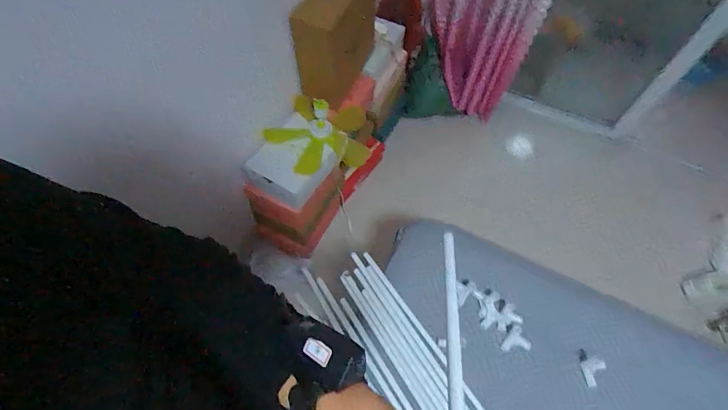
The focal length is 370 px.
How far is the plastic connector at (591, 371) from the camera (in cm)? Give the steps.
Opposite edges: (586, 359), (596, 387)
Physical size: about 6.9 cm
Size in pixels = sqrt((596 - 586)^2 + (387 - 359)^2) = 30 px
Distance = focal length * physical size / size in pixels = 370 * 6.9 / 30 = 85.1 cm
